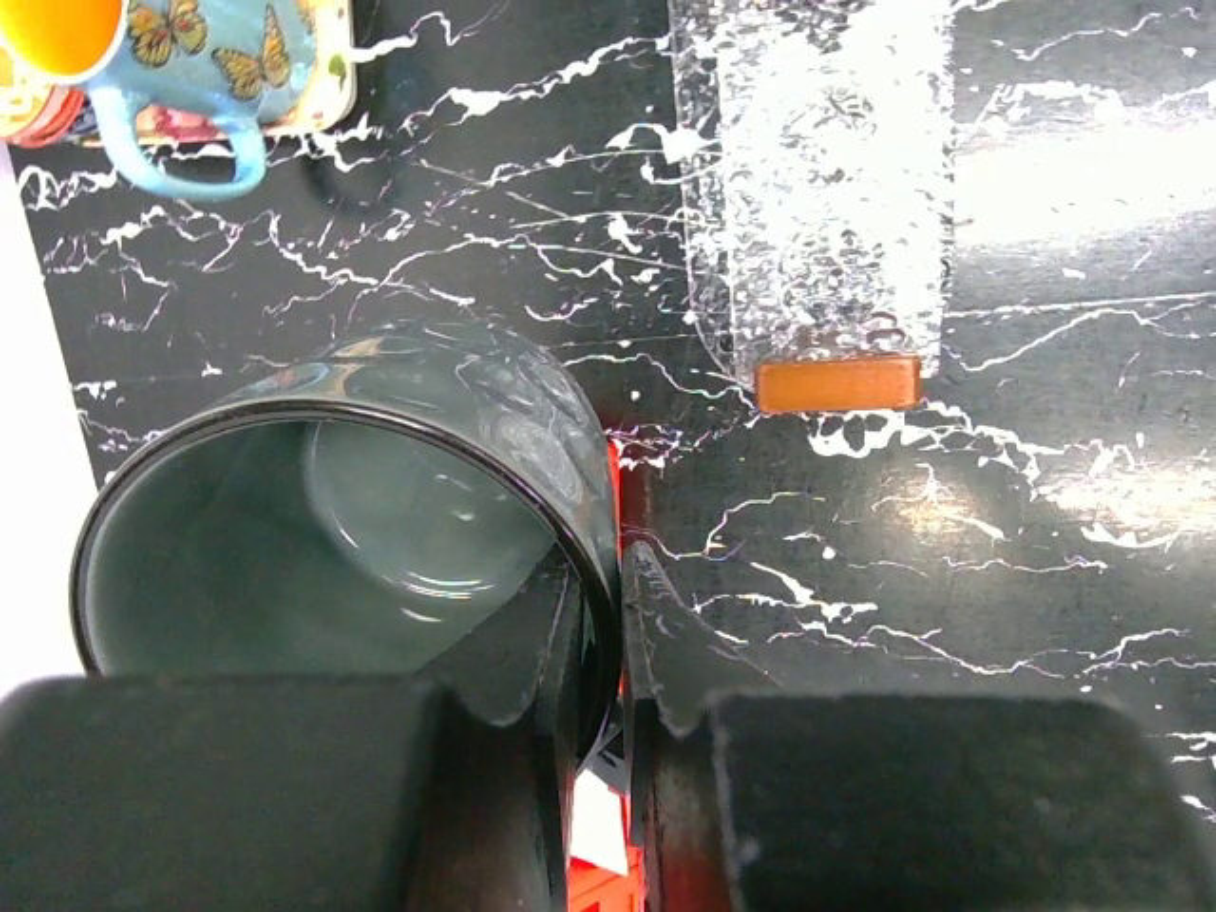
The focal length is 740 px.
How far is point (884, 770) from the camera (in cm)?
3.1
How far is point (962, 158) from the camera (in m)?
0.313
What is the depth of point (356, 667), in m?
0.167
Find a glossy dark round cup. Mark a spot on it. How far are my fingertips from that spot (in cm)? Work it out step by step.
Where the fingertips would meet: at (601, 559), depth ≈ 14.9 cm
Glossy dark round cup: at (213, 569), depth ≈ 14.4 cm
Ahead = object depth − fingertip depth = 14.4 − 14.9 = -0.5 cm
Right of the fingertips ≈ -7.6 cm
Down from the fingertips ≈ 0.1 cm
Distance = √(ahead² + right² + down²) = √((-0.5)² + (-7.6)² + 0.1²) = 7.6 cm
